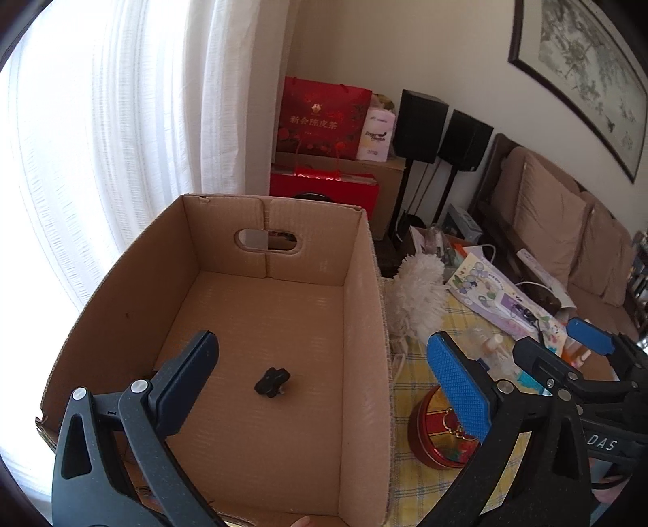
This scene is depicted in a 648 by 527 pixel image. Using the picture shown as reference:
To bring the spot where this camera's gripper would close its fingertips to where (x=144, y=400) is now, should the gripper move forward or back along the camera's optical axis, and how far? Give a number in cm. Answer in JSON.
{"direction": "back", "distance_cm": 7.6}

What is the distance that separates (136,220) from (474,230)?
1090 millimetres

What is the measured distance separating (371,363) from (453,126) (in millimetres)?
955

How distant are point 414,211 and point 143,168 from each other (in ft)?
3.675

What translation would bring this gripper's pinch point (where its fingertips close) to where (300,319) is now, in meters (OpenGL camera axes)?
(-0.029, -0.046, -0.209)

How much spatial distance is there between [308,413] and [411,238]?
670mm

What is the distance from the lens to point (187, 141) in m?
0.258

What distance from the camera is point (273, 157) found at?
622mm

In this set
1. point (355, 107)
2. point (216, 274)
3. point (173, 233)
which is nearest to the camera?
point (173, 233)

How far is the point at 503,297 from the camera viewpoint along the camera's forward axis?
0.396 m

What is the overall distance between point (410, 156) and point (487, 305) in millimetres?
560

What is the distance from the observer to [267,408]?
0.781ft

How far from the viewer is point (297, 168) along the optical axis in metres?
0.617

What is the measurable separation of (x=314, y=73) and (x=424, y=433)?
44.21 inches

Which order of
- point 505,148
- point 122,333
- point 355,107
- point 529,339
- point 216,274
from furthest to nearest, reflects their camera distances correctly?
point 505,148
point 355,107
point 216,274
point 122,333
point 529,339

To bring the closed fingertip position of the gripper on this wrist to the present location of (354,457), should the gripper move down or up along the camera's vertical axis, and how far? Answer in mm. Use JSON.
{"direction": "down", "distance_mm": 131}

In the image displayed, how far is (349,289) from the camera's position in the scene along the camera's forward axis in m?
0.333

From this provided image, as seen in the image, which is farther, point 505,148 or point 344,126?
point 505,148

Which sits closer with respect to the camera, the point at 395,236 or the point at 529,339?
the point at 529,339

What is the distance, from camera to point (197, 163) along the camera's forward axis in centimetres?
29.2

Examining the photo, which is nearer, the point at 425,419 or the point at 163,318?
the point at 425,419

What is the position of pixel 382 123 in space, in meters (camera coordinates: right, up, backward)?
(0.176, 0.396, -0.629)

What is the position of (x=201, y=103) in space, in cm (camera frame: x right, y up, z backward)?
(-14.3, 18.7, -22.9)

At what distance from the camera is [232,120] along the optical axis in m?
0.243

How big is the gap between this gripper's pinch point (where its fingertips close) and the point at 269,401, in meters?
0.178

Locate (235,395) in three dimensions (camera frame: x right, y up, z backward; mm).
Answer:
(-98, -153, -244)

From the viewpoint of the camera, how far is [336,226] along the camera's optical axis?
0.323 metres
